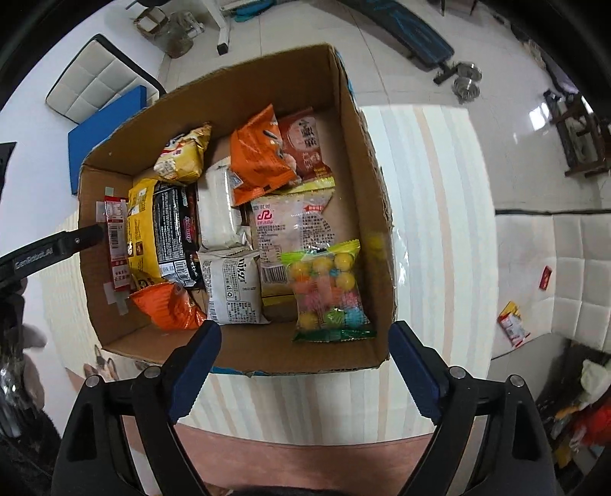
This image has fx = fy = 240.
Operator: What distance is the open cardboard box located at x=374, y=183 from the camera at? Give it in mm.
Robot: 136
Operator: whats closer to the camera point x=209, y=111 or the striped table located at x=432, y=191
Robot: point x=209, y=111
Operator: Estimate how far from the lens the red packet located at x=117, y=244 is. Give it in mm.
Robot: 234
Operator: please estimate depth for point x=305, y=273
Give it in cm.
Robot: 20.1
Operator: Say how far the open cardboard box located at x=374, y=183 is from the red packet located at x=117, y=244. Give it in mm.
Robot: 308
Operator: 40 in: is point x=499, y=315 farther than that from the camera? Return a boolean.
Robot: false
